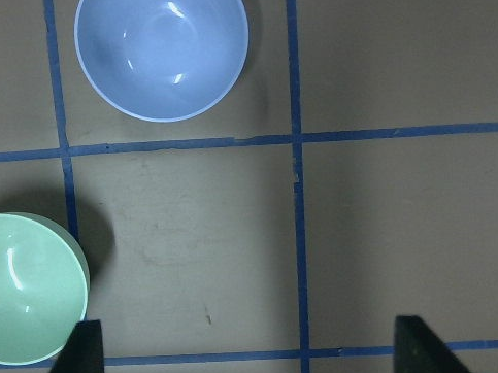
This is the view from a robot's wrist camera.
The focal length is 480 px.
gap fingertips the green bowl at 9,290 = 0.422 meters
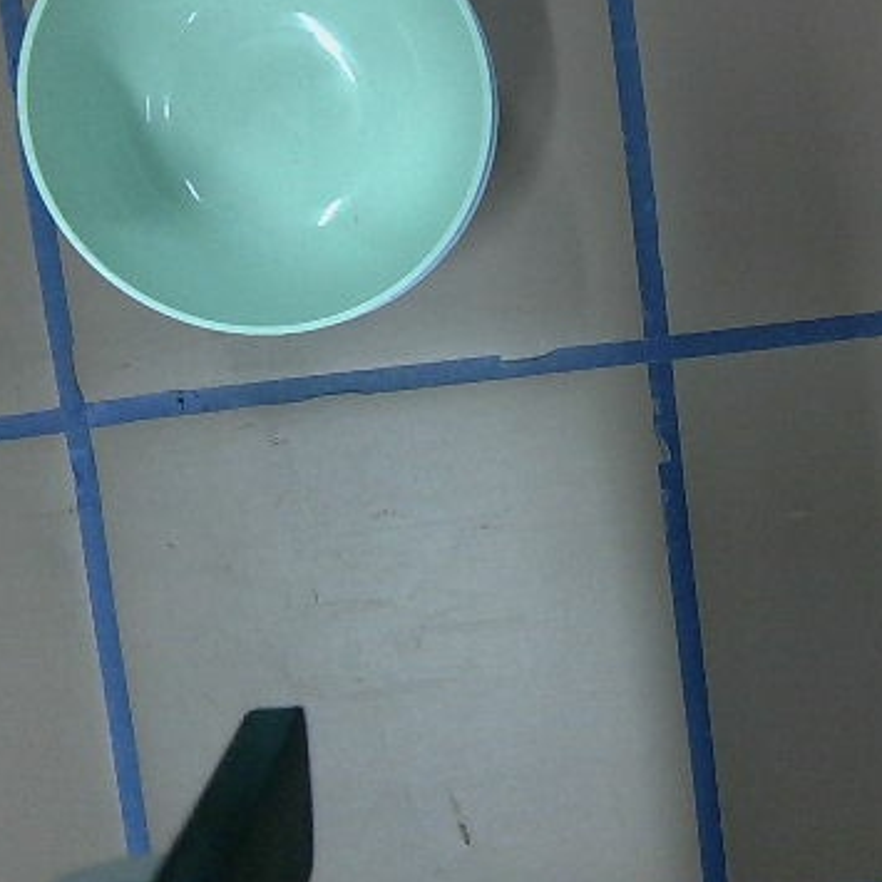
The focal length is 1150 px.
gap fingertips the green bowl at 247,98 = 0.345 meters
